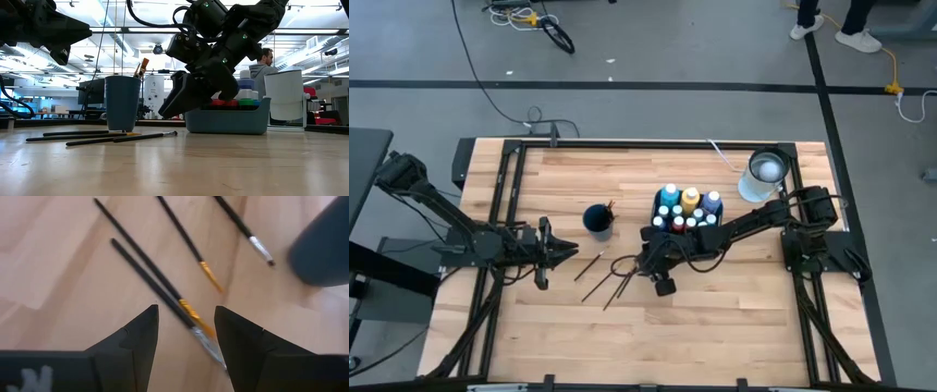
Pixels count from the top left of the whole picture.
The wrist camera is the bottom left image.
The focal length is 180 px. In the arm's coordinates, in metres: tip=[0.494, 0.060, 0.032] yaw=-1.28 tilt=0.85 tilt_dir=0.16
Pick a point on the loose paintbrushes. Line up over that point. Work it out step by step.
Loose paintbrushes: at (147, 278)
Where the gripper would land: (179, 337)
Offset right in the image ≈ -0.029 m
Offset up in the image ≈ 0.048 m
Image right, in the arm's axes = (cos(yaw), sin(yaw)) = (cos(-1.28), sin(-1.28)) = (0.287, -0.958)
Image up, in the arm's axes = (-sin(yaw), cos(yaw)) = (0.958, 0.287)
Move = offset right × image right + offset up × image up = -0.029 × (0.287, -0.958) + 0.048 × (0.958, 0.287) = (0.038, 0.042) m
Target = tip + move = (0.494, 0.060) + (0.038, 0.042) = (0.532, 0.102) m
Distance to move = √(0.038² + 0.042²) = 0.057 m
Lined up already (within 0.02 m)? 0.057 ≥ 0.02, so no
